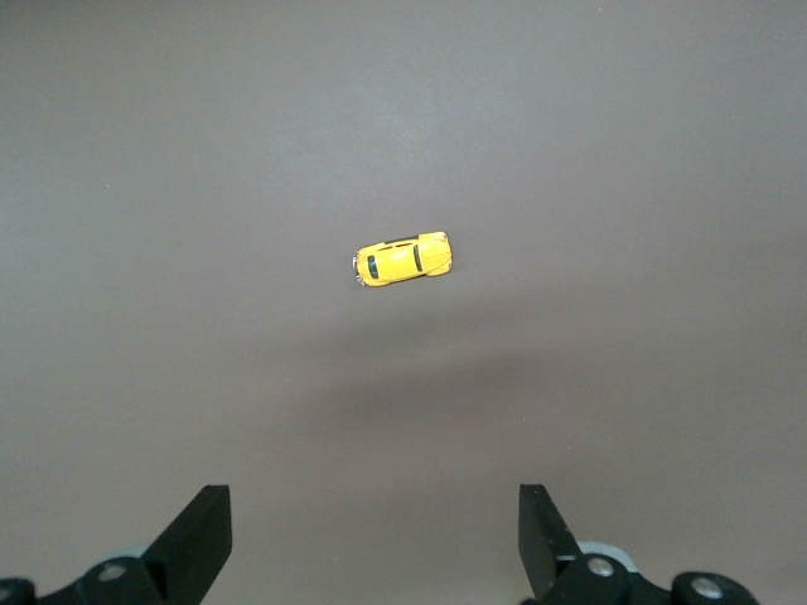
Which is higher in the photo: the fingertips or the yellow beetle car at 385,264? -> the yellow beetle car at 385,264
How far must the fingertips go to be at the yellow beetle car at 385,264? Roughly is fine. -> roughly 15 in
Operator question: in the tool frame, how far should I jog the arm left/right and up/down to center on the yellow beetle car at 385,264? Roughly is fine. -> left by 1 in and up by 3 in
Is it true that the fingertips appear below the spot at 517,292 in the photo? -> yes
